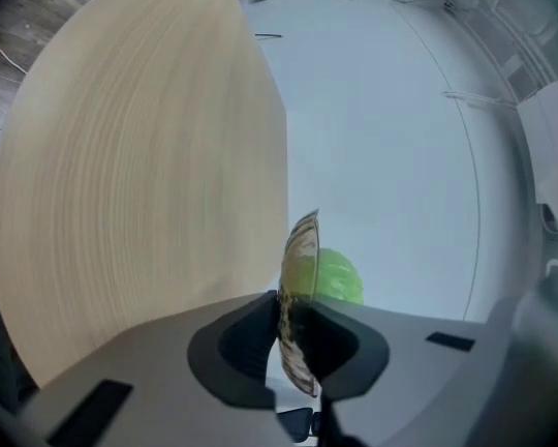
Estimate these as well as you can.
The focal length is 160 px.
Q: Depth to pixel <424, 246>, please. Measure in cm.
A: 72.7 cm.
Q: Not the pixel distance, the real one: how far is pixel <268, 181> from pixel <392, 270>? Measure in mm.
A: 862 mm.
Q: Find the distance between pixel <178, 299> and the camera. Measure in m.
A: 0.190 m.
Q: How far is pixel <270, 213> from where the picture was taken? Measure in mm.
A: 600 mm.
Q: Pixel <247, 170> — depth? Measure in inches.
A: 16.0 in.
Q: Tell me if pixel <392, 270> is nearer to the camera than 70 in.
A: Yes.
